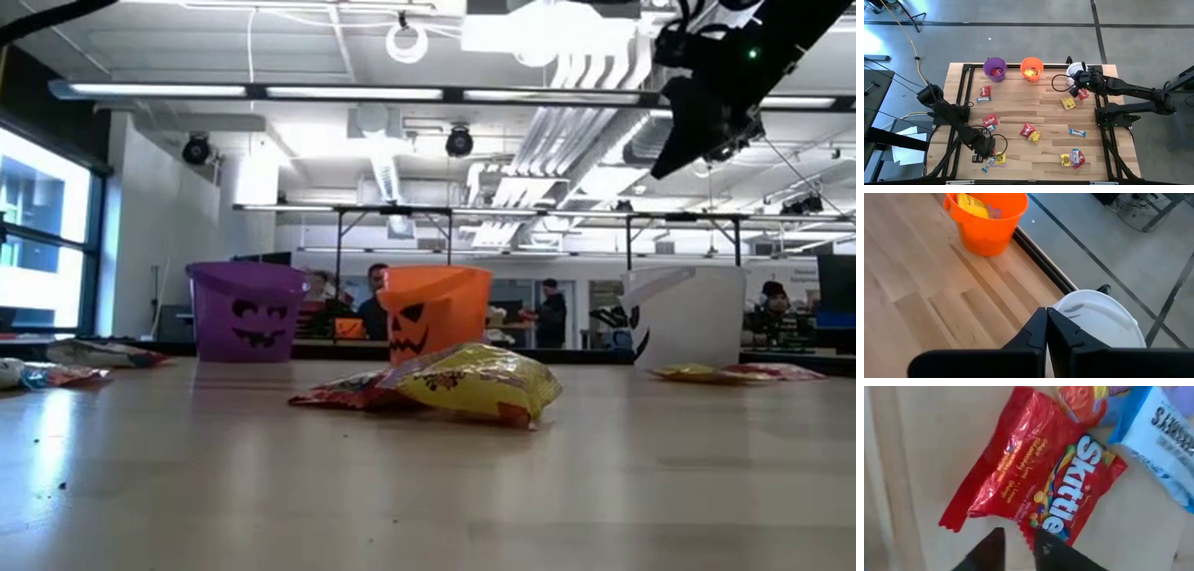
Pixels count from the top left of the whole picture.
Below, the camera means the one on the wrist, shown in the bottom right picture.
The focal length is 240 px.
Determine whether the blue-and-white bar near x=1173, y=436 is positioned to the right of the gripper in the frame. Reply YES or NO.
YES

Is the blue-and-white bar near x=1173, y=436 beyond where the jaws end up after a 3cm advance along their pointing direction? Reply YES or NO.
NO

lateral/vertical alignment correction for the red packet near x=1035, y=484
right by 0.6cm; up by 2.4cm

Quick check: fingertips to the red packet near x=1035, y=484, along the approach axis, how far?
1.0cm

